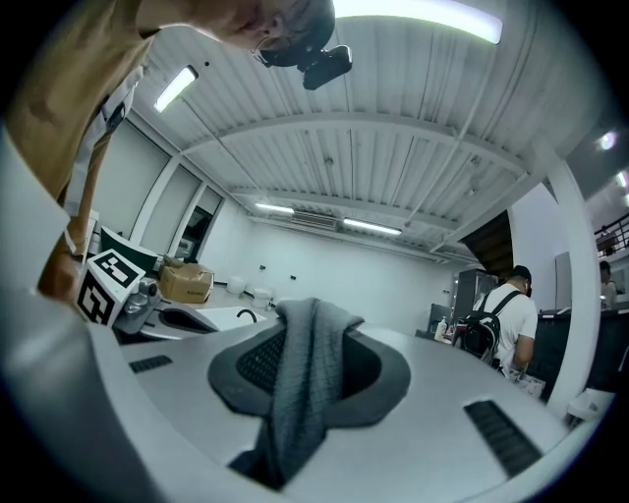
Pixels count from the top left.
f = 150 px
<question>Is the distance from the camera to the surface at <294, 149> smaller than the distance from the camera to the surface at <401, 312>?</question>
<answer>Yes</answer>
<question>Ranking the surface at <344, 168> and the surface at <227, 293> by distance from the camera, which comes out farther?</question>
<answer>The surface at <227, 293></answer>
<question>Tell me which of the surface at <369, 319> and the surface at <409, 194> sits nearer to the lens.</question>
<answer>The surface at <409, 194></answer>
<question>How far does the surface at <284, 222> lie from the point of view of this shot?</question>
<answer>14.5 feet</answer>
